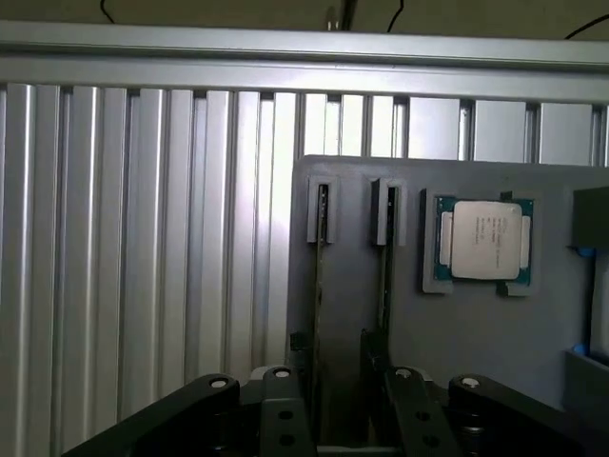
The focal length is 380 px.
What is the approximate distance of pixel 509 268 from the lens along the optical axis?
7.91 inches

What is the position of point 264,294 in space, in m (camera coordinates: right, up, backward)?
(-0.024, -0.037, -0.224)

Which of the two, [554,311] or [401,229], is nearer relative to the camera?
[401,229]

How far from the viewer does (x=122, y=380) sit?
222 millimetres

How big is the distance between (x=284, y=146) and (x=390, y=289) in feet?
0.338

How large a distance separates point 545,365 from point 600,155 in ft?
0.425

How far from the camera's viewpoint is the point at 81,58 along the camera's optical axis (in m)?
0.223

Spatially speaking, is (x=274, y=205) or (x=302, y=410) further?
(x=274, y=205)

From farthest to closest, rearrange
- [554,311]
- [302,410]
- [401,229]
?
[554,311]
[401,229]
[302,410]

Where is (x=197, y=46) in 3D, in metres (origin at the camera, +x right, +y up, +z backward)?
(-0.063, 0.110, -0.220)

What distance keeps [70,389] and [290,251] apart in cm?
15.6

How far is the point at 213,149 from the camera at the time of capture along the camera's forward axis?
0.730ft

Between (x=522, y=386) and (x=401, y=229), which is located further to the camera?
(x=522, y=386)

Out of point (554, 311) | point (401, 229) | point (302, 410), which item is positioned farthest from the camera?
point (554, 311)

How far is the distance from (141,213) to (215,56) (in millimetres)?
105

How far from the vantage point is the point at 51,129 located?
0.222 meters

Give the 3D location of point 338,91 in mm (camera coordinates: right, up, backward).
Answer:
(20, 84, -222)

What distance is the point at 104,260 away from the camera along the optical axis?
0.728 ft

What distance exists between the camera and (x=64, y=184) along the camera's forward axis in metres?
0.223

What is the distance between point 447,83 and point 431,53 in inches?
0.78

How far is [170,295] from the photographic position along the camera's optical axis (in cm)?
22.2

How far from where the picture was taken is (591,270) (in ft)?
0.700

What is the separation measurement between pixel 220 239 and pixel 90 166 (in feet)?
0.293
